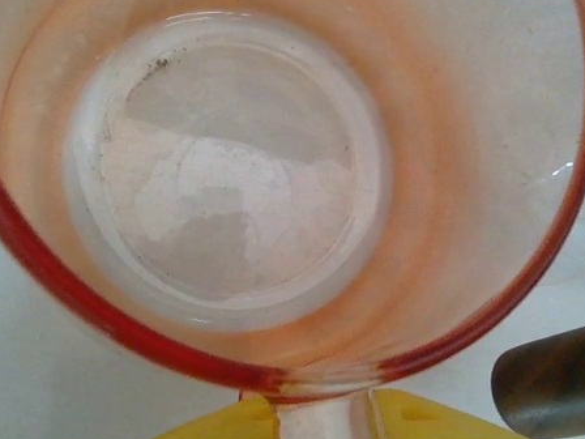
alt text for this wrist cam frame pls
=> Close-up looking down into a clear cup with a red rim, with yellow pieces at the bottom edge.
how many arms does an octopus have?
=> An octopus has eight arms.
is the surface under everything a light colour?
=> Yes, it's pale.
How far from the camera would you say the spot at [448, 433] is? A rough figure will do. Reply in plain English.
=> The range from the camera to the spot at [448, 433] is 7 centimeters.
Please tell me the depth of the spot at [580, 276] as seen from the camera. A rough figure will do. Reply in plain English.
=> Seen from the camera, the spot at [580, 276] lies at a depth of 16 centimeters.
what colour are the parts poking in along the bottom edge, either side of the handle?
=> yellow
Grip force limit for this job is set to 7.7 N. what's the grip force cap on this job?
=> The grip force limit is 7.7 N.
Say the depth of the red-rimmed cup at pixel [256, 146]. A rough figure will do. Reply in plain English.
=> The depth of the red-rimmed cup at pixel [256, 146] is 14 centimeters.
